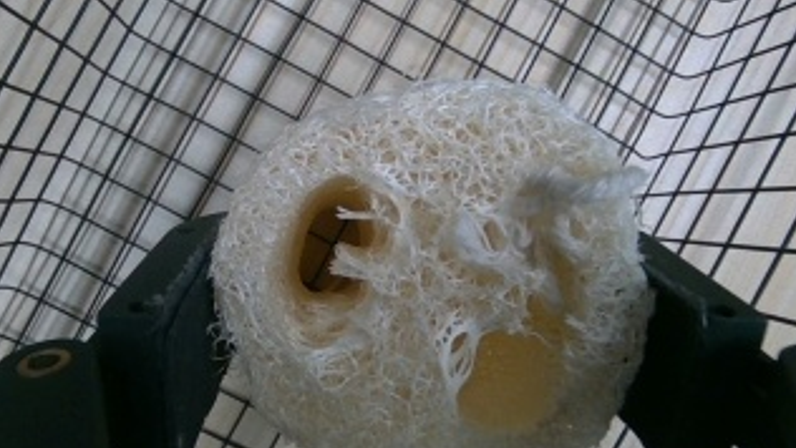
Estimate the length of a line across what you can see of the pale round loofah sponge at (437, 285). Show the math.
True span ~ 5.9 cm
Edges: (221, 308), (639, 265)
Span in pixels = sqrt((639 - 221)**2 + (308 - 265)**2) = 420 px
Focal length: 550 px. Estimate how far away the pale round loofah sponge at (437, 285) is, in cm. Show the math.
Depth = focal length * true span / span in pixels = 550 * 5.9 / 420 = 7.7 cm
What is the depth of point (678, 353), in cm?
7.0
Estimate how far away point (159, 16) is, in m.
0.153
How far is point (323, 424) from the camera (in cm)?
7.6
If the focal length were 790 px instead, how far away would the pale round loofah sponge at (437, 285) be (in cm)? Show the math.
Depth = focal length * true span / span in pixels = 790 * 5.9 / 420 = 11.1 cm
